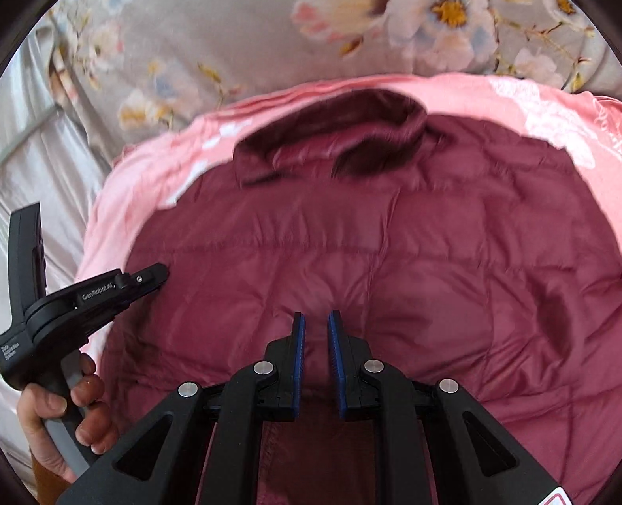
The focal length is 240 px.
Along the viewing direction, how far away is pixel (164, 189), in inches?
16.0 inches.

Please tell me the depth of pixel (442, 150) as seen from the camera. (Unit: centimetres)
18.7 centimetres.

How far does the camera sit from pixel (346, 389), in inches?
2.7 inches.

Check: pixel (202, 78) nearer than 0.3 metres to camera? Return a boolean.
False

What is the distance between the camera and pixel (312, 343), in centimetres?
12.7 centimetres.

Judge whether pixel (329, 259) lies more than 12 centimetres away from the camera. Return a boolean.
True

